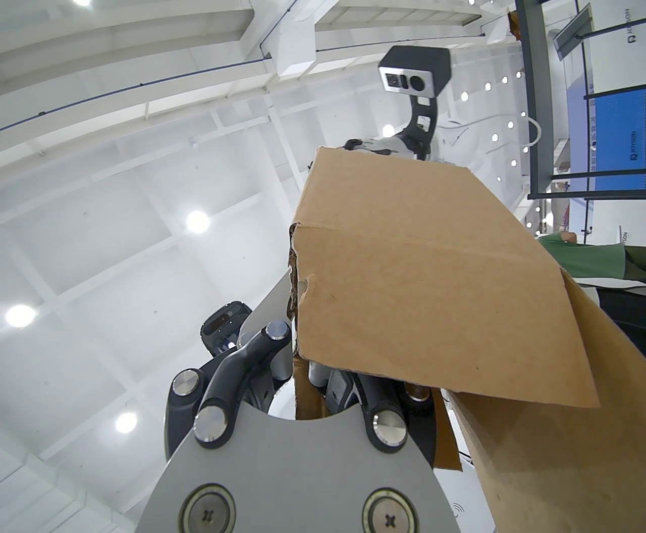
**Please tell me the depth of the carton at <428, 302> as seen from the camera. Tell me briefly.**
The depth is 0.07 m.

**I want to know how far the carton at <428, 302> is from the spot at <47, 440>. Tell me briefly.**
Just about 4.69 m.

**What's the depth to the spot at <139, 413>? Tell me briefly.**
That's 3.11 m.

**Give me the range from the camera to the spot at <238, 135>. Tell me briefly.**
Roughly 3.04 m.

